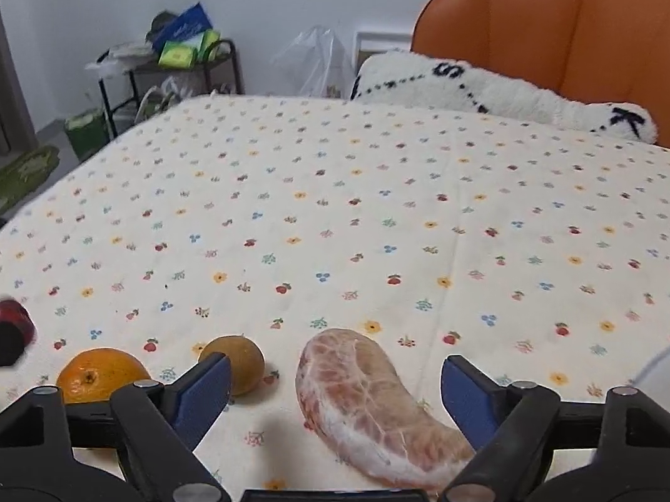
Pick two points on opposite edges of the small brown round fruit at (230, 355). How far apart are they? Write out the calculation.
True size ≈ 2.5 cm
Endpoints: (215, 339), (258, 384)
Size in pixels = √((258 - 215)² + (384 - 339)²) = 62 px
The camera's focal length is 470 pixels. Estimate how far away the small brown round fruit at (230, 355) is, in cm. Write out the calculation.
Depth = focal length × true size / size in pixels = 470 × 2.5 / 62 = 19.0 cm
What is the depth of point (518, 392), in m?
0.094
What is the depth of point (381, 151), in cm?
35.7
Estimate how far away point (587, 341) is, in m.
0.198
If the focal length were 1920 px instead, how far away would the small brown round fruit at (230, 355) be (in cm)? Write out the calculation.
Depth = focal length × true size / size in pixels = 1920 × 2.5 / 62 = 77.4 cm
